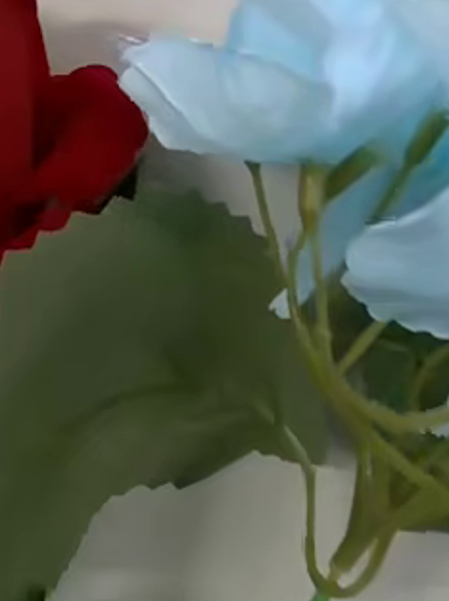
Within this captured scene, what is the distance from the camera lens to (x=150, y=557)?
0.596 feet

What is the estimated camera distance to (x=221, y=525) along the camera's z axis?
0.580 feet

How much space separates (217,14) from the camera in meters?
0.159

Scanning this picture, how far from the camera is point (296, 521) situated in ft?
0.569

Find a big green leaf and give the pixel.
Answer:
[54,419]

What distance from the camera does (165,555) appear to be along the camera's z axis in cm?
18.1

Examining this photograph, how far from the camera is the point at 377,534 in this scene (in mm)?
170
